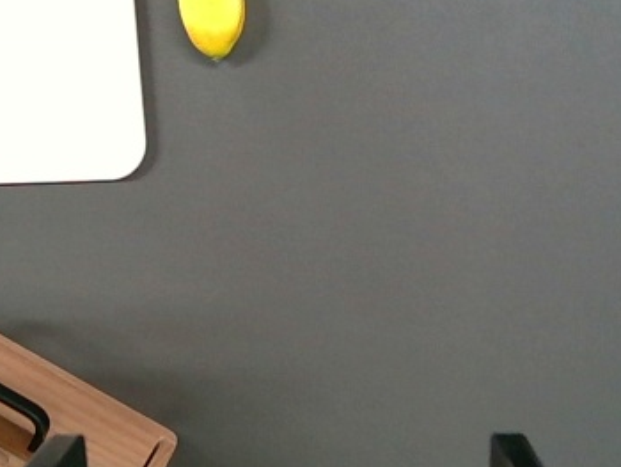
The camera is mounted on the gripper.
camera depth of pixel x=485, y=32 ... 591 mm
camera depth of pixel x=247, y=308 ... 655 mm
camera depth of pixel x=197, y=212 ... 637 mm
